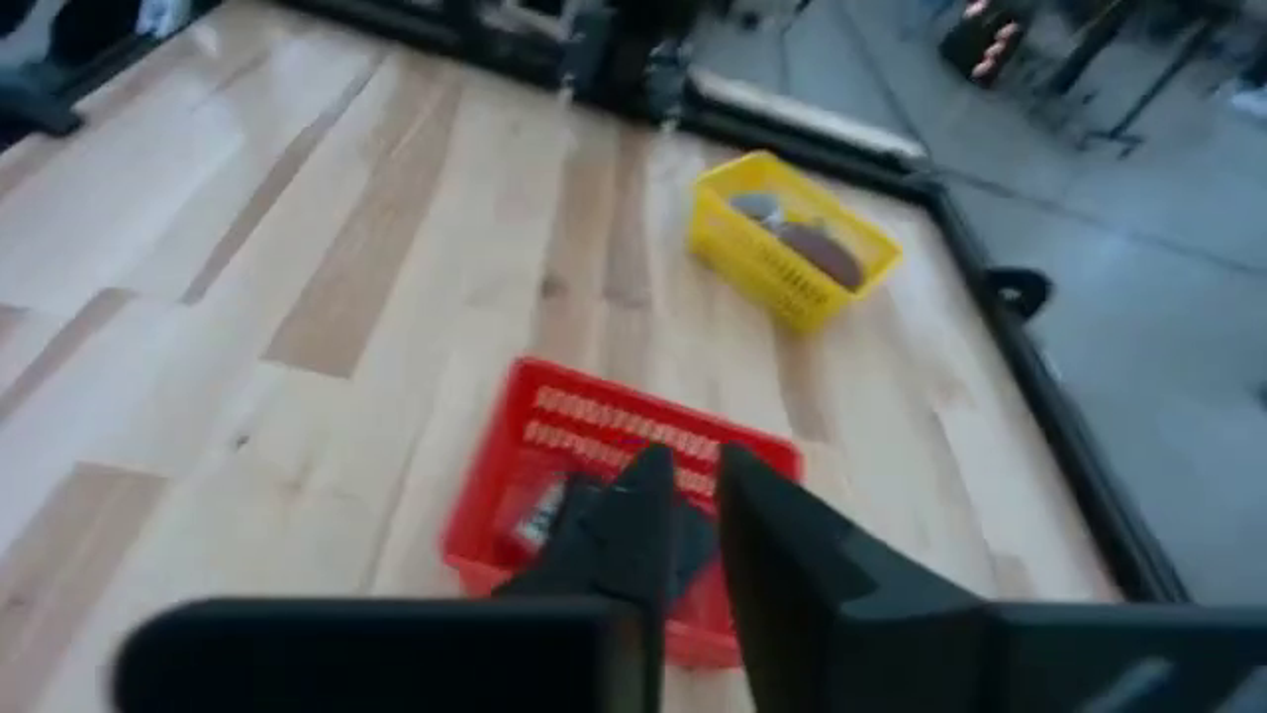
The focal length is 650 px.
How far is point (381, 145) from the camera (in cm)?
48.7
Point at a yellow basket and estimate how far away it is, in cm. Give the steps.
Location: (737, 246)
Edge pixels: (701, 179), (860, 297)
Apparent size = sqrt((860 - 701)**2 + (297 - 179)**2) = 198 px
True size ~ 15.2 cm
Depth = focal length * true size / apparent size = 650 * 15.2 / 198 = 49.9 cm
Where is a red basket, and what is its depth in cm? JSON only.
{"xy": [575, 422], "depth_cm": 33.2}
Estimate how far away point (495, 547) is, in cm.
29.8
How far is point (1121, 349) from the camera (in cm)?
260.5
